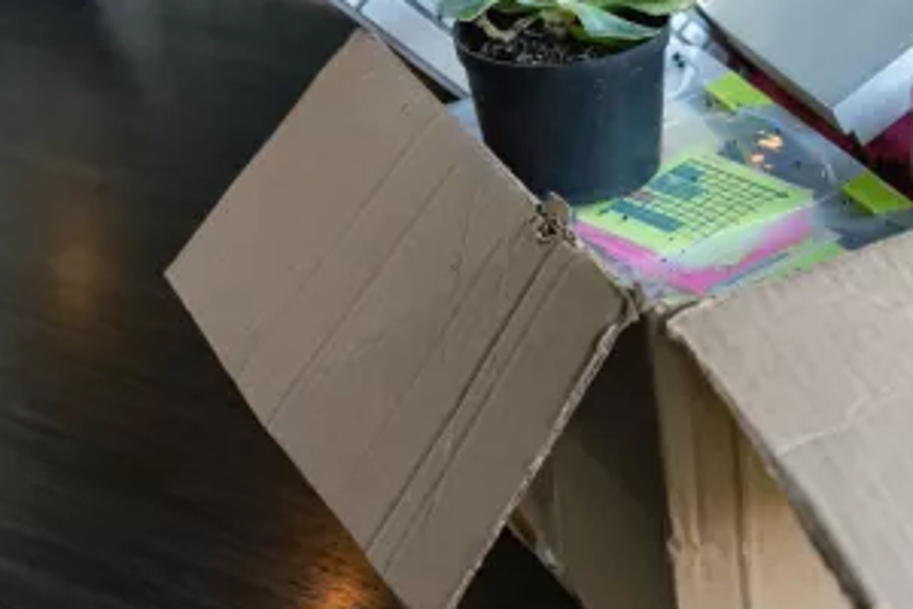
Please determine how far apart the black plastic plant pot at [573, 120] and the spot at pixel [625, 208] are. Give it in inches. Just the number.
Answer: 2.3
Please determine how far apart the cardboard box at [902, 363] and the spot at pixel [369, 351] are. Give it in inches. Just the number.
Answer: 10.7
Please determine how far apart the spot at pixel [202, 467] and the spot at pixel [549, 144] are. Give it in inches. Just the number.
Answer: 10.6
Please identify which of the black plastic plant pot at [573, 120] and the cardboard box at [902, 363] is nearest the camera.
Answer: cardboard box
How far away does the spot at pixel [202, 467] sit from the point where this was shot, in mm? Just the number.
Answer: 1563
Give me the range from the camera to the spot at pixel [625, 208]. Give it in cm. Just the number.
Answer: 148.8
